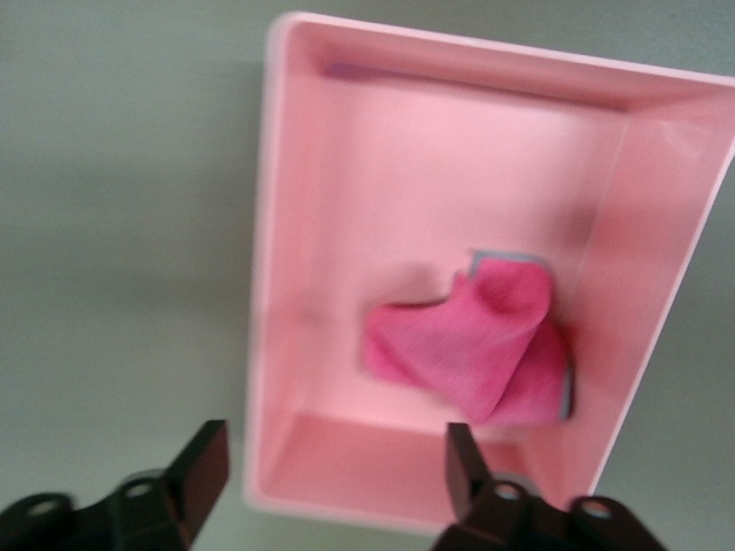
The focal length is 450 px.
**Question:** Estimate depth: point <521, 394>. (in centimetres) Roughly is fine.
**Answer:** 35 cm

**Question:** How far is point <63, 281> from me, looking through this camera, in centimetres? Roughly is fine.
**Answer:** 38 cm

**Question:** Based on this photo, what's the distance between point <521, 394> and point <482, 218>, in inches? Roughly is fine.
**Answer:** 6 in

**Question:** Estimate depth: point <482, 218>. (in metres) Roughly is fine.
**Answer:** 0.35 m

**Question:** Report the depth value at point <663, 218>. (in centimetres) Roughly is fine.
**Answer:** 27 cm

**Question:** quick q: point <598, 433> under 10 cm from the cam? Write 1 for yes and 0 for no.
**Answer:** 0

